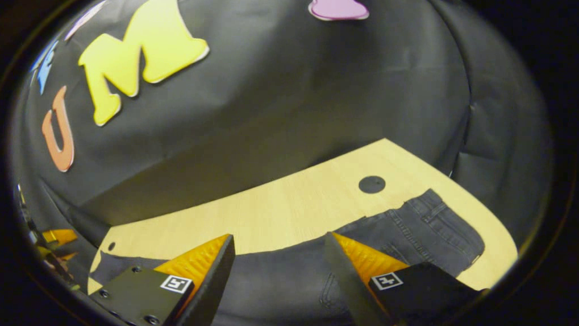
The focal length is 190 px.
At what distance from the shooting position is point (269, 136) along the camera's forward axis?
36.7 centimetres

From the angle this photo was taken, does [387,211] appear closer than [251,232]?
Yes

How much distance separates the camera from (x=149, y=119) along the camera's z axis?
10.87 inches

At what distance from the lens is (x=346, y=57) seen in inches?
12.19

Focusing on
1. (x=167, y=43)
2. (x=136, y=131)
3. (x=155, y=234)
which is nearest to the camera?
(x=167, y=43)

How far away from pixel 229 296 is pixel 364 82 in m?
0.51

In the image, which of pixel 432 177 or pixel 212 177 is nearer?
pixel 432 177

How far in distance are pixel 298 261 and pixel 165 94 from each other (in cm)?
39.2

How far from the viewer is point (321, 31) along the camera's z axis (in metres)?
0.27

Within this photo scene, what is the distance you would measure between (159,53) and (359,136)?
501mm

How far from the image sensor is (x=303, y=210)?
0.31m

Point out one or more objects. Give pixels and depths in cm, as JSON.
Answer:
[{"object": "pale wood-grain table", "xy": [282, 210], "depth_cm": 32.9}]

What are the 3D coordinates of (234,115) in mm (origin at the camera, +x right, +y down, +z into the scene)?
(-102, -103, 322)

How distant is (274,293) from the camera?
0.17 m

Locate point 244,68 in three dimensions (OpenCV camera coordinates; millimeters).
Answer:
(-77, -191, 277)

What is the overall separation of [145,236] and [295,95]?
556 mm

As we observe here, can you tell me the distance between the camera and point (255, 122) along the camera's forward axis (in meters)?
0.34

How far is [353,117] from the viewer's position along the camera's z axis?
39.5 cm
